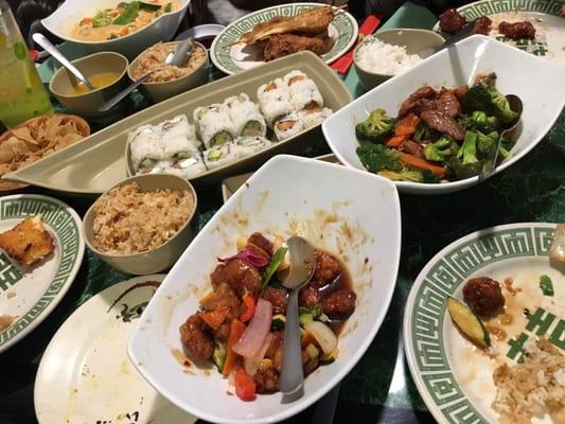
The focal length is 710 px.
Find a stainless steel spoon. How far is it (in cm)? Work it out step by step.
Location: (292, 323)
Edges: (287, 395), (300, 239)
Size in the image = √((300 − 287)² + (395 − 239)²) = 157 px
Physical size ≈ 14.8 cm
Depth = focal length × physical size ÷ size in the image = 710 × 14.8 ÷ 157 = 66.9 cm
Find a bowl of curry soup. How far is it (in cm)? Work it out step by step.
Location: (98, 76)
Edges: (59, 101), (128, 62)
Size in the image = √((128 − 59)² + (101 − 62)²) = 79 px
Physical size ≈ 11.9 cm
Depth = focal length × physical size ÷ size in the image = 710 × 11.9 ÷ 79 = 106.9 cm
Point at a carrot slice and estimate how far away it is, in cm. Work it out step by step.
Location: (231, 341)
Edges: (226, 374), (237, 319)
Size in the image = √((237 − 226)² + (374 − 319)²) = 56 px
Physical size ≈ 5.2 cm
Depth = focal length × physical size ÷ size in the image = 710 × 5.2 ÷ 56 = 65.9 cm
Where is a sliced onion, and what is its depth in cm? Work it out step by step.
Location: (255, 331)
Edges: (243, 356), (268, 301)
Size in the image = √((268 − 243)² + (356 − 301)²) = 60 px
Physical size ≈ 5.6 cm
Depth = focal length × physical size ÷ size in the image = 710 × 5.6 ÷ 60 = 66.3 cm
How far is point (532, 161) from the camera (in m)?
0.836
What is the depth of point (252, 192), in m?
0.741
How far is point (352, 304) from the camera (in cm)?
66.5
